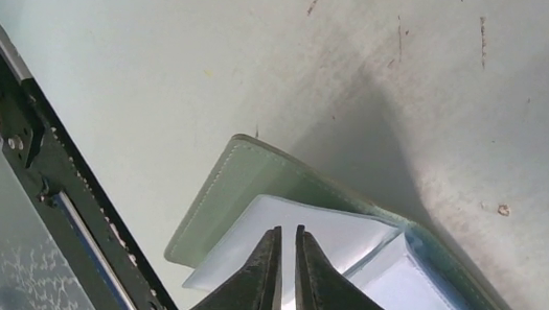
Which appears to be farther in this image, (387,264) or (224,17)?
(224,17)

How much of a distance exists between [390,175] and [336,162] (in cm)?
2.6

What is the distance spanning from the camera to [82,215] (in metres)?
0.39

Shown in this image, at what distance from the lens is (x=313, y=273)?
0.326 feet

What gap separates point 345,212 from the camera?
0.541 feet

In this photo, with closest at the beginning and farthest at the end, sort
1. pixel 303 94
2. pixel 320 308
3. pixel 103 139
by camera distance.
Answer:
pixel 320 308 → pixel 303 94 → pixel 103 139

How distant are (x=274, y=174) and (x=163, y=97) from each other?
0.12m

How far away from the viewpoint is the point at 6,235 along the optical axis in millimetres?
548

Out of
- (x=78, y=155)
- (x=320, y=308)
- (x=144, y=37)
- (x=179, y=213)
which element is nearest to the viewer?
(x=320, y=308)

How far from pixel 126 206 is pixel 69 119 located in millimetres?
82

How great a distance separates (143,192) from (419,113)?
8.23 inches

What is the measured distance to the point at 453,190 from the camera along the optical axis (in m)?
0.16

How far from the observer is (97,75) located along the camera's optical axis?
30.5 cm

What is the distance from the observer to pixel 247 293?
0.09 metres

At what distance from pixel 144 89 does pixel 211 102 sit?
0.192ft

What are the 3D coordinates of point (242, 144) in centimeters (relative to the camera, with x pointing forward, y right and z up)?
(15.9, -1.1, 0.3)

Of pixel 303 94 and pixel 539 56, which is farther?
pixel 303 94

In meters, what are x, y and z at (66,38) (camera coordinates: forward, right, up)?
(0.318, -0.142, 0.079)

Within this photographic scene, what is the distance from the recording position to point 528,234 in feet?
0.49

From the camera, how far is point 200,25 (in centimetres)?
22.7

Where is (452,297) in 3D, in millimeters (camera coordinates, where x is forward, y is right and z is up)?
(160, 66, -53)

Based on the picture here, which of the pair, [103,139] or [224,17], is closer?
[224,17]

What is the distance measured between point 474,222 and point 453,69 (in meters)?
0.06
